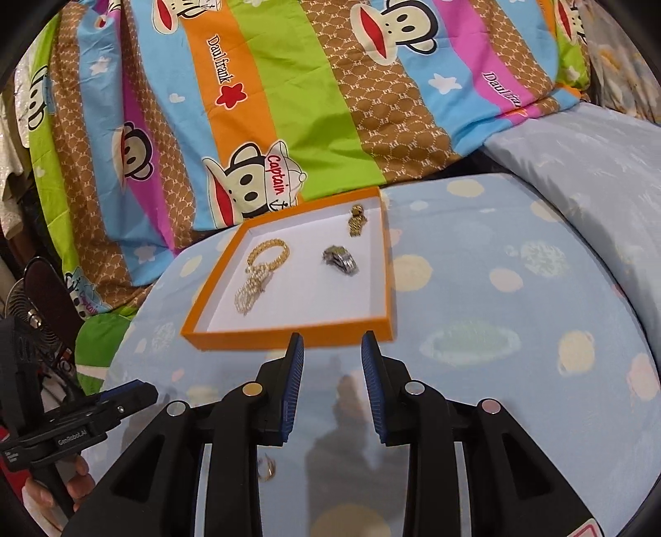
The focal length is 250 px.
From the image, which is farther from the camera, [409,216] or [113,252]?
[113,252]

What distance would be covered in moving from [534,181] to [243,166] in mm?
502

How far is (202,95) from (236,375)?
564mm

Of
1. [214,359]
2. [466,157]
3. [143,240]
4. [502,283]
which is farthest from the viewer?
[143,240]

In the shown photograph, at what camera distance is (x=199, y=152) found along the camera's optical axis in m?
0.44

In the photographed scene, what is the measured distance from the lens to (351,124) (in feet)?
1.36

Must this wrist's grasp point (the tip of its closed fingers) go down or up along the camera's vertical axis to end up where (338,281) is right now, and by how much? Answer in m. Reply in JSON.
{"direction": "up", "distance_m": 0.033}

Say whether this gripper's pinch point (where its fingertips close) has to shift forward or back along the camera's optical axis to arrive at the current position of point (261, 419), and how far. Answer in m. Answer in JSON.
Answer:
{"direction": "back", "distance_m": 0.062}

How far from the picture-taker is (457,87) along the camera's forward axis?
0.35 meters

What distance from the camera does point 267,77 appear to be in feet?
1.33

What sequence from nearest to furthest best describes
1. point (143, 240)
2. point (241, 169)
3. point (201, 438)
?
point (201, 438), point (241, 169), point (143, 240)

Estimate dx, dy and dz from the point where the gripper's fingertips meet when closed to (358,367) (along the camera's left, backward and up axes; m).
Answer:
(-0.018, -0.052, -0.030)

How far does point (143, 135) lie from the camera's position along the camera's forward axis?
1.596ft

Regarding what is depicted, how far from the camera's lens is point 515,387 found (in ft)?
0.41

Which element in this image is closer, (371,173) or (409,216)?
(409,216)

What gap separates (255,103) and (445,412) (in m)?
0.57

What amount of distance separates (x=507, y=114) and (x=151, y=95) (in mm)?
809

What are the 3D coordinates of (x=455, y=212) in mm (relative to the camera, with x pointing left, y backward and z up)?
(-145, -270, 78)

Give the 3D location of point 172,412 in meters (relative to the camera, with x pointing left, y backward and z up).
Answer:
(0.050, -0.060, -0.042)

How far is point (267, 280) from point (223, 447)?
253 millimetres

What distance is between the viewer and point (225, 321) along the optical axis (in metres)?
0.27

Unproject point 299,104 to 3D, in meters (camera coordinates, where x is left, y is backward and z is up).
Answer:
(0.064, -0.414, 0.340)

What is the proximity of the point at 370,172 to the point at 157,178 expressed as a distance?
1.845 feet

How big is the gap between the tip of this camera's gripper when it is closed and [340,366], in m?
0.07

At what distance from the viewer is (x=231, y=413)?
65mm

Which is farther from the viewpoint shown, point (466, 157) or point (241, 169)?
point (241, 169)

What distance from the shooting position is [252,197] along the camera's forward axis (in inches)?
18.42
